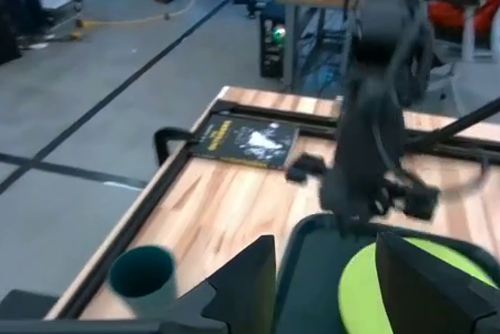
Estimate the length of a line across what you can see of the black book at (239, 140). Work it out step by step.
True span ≈ 20.8 cm
Endpoints: (202, 135), (292, 148)
Span in the image = √((292 - 202)² + (148 - 135)²) = 91 px
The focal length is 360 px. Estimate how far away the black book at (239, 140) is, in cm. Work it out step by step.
Distance from the camera = focal length · true span / span in the image = 360 · 20.8 / 91 = 82.3 cm
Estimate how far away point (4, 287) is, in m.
1.445
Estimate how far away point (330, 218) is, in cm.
64.2
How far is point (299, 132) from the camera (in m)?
0.862
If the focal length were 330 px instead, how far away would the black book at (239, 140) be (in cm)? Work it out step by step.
Distance from the camera = focal length · true span / span in the image = 330 · 20.8 / 91 = 75.4 cm
